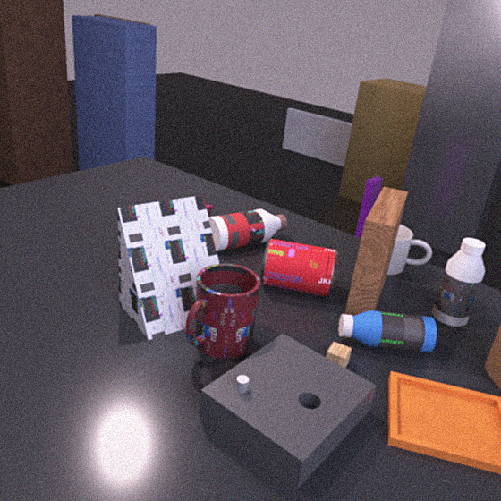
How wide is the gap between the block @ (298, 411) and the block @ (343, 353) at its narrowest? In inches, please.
1.1 in
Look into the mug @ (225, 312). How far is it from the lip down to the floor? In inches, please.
3.3 in
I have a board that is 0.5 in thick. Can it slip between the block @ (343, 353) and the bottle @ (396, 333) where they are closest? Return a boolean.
true
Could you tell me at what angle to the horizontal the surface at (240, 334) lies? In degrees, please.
89 degrees
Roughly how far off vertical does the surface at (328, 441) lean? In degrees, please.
1 degree
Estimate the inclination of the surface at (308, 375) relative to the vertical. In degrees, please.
90 degrees
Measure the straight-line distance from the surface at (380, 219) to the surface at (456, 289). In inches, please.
6.4 in
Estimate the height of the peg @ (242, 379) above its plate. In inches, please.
0.5 in
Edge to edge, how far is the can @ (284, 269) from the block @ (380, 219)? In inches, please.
1.1 in
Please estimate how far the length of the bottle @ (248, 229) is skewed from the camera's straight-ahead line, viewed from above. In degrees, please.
54 degrees
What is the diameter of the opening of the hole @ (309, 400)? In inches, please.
1.0 in
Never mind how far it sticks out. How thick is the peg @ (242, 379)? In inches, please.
0.5 in
